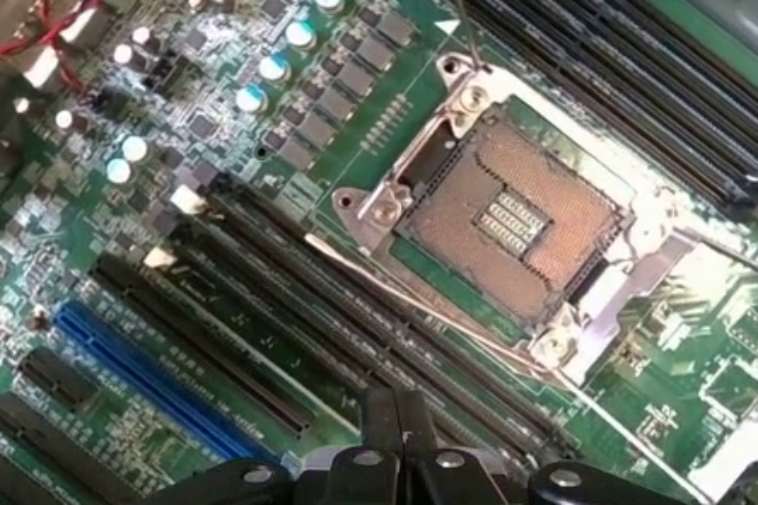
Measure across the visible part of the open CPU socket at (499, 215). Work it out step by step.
Physical size ≈ 7.6 cm
Opposite edges: (432, 306), (571, 118)
Apparent size = √((571 − 432)² + (306 − 118)²) = 234 px
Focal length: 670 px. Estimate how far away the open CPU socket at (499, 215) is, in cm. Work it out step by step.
Depth = focal length × physical size / apparent size = 670 × 7.6 / 234 = 21.8 cm
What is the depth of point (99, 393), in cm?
23.2
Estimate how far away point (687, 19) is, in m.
0.215
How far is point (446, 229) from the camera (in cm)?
22.0
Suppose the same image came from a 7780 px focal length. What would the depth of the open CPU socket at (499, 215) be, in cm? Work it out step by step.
Depth = focal length × physical size / apparent size = 7780 × 7.6 / 234 = 252.7 cm
